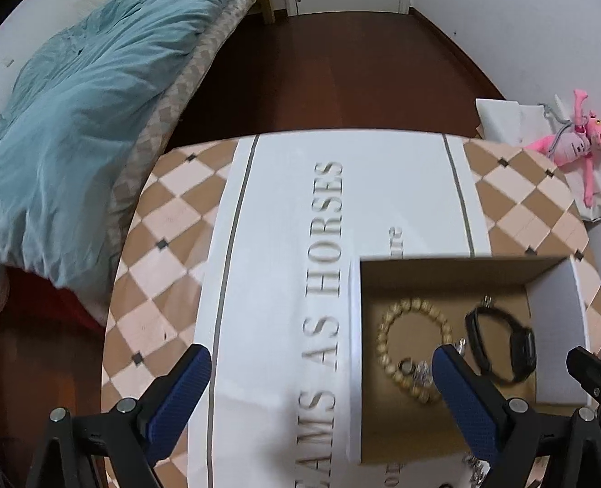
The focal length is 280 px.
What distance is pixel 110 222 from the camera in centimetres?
32.3

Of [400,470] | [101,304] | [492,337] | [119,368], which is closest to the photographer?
[400,470]

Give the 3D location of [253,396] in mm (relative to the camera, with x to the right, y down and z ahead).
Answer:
(-40, 121, 197)

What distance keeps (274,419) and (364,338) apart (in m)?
0.098

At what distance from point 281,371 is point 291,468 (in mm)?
84

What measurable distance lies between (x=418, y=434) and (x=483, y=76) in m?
1.493

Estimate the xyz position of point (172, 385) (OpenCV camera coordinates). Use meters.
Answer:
(-0.044, 0.046, 0.078)

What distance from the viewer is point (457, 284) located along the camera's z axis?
0.201m

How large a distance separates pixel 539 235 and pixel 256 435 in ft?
1.118

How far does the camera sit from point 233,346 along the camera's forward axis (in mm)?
218

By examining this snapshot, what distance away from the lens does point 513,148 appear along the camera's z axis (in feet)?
0.900

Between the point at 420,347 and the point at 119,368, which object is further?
the point at 119,368

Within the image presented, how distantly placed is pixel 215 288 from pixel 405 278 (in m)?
0.163

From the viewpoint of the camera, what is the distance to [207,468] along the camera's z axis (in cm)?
17.1

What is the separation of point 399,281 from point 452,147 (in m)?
0.200

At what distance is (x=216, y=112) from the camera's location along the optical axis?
109.0 cm

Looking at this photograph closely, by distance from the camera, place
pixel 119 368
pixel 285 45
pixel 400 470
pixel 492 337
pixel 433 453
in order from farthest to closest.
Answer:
pixel 285 45
pixel 119 368
pixel 492 337
pixel 400 470
pixel 433 453

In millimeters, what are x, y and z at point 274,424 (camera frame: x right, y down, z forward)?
(-22, 140, 185)

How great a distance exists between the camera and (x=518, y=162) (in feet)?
0.866

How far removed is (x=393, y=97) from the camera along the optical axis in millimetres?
1003

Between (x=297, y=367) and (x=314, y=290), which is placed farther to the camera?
(x=314, y=290)

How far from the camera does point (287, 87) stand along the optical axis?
1.107m
